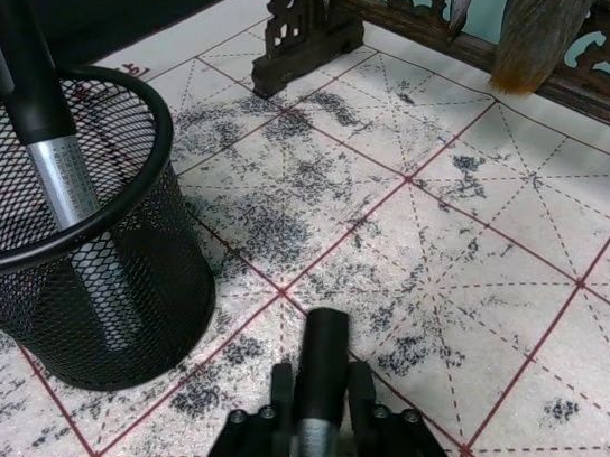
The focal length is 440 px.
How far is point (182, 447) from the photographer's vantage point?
6.50 inches

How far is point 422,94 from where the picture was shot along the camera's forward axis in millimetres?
298

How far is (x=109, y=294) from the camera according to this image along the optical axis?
13.4 cm

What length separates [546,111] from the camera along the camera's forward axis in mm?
285

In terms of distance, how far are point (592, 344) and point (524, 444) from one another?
56mm

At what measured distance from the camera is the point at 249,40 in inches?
13.51

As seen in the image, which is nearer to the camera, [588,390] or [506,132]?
[588,390]

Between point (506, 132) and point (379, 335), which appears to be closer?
point (379, 335)

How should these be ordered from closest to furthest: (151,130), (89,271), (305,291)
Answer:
(89,271) < (151,130) < (305,291)

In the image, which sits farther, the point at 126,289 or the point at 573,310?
the point at 573,310

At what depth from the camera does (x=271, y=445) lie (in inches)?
5.45

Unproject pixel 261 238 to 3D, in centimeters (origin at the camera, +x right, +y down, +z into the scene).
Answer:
(-2.2, 0.5, 22.5)

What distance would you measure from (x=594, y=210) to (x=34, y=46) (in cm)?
26.1

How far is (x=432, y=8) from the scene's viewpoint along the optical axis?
0.234 meters

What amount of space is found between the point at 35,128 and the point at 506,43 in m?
0.185

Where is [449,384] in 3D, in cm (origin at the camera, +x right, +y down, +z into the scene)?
(5.8, 6.4, 17.8)

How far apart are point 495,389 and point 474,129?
163 millimetres

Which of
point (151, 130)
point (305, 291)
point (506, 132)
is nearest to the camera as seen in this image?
point (151, 130)

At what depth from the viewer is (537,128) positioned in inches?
10.83

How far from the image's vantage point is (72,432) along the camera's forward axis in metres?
0.168

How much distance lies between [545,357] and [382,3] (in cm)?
20.3

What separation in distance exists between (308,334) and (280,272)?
5.0 centimetres

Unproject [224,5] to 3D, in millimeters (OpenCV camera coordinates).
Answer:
(-69, -192, 380)
